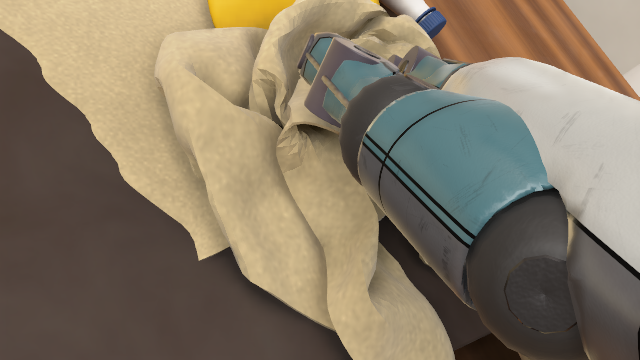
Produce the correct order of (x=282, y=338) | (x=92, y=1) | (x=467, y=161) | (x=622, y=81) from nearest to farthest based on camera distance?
(x=467, y=161), (x=282, y=338), (x=92, y=1), (x=622, y=81)

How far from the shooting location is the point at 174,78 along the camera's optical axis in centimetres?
22.0

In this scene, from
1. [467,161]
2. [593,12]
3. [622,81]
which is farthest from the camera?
[593,12]

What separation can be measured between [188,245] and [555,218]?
15.1 cm

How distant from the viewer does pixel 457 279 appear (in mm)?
104

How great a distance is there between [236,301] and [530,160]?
0.453 feet

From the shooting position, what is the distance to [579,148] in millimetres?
94

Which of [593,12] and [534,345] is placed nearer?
[534,345]

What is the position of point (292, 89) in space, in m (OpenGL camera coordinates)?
(-0.012, 0.041, -0.261)

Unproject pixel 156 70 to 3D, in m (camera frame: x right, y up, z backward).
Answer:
(-0.066, 0.044, -0.235)

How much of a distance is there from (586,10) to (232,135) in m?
1.308

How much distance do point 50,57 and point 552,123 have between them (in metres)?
0.198

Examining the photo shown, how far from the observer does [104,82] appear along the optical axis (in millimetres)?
235

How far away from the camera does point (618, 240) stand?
80 mm

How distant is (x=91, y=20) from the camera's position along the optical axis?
250 millimetres

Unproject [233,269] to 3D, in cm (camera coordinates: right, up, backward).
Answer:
(-3.3, -3.4, -21.8)

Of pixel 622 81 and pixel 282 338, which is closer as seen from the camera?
pixel 282 338

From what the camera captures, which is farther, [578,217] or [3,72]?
[3,72]

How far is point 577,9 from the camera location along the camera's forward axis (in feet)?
4.318

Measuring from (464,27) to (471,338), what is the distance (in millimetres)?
304

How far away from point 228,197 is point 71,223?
0.054 m

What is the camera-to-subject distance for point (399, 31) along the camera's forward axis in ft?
0.934

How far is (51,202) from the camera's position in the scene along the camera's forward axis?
0.646 feet
